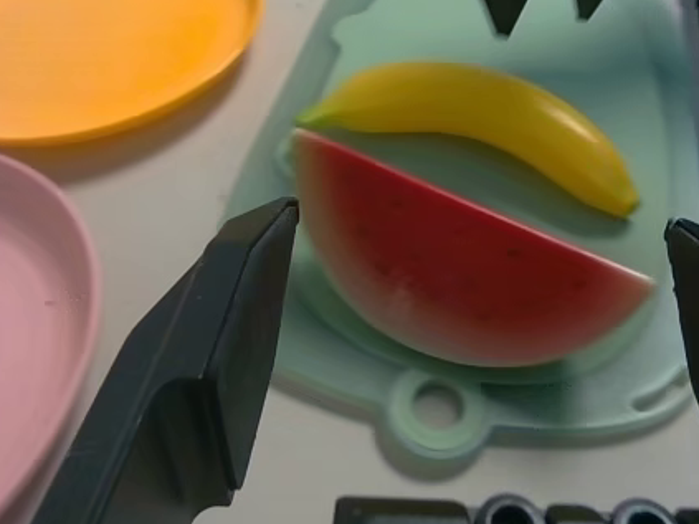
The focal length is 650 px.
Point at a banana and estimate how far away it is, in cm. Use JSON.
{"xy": [463, 100], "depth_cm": 31.8}
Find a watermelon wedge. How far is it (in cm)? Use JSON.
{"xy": [448, 276], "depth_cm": 22.2}
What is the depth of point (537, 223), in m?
0.300
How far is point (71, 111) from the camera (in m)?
0.329
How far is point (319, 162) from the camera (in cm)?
22.7
